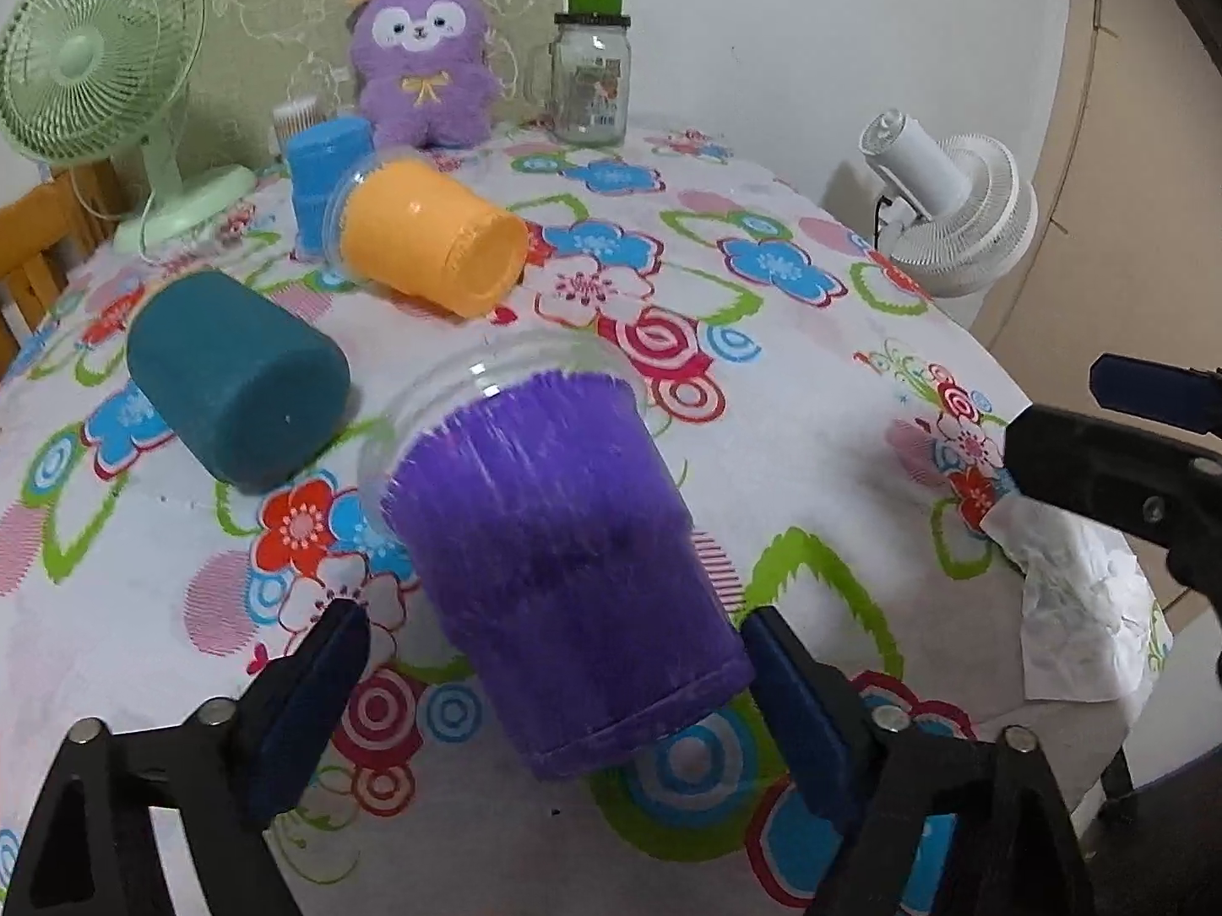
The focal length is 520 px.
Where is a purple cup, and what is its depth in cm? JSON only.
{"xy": [525, 485], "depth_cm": 9.3}
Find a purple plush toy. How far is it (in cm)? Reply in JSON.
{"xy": [417, 51], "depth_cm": 36.3}
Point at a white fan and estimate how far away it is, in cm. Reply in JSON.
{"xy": [961, 223], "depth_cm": 48.1}
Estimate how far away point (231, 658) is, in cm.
13.0
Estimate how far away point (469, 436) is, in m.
0.096
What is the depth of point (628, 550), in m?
0.091
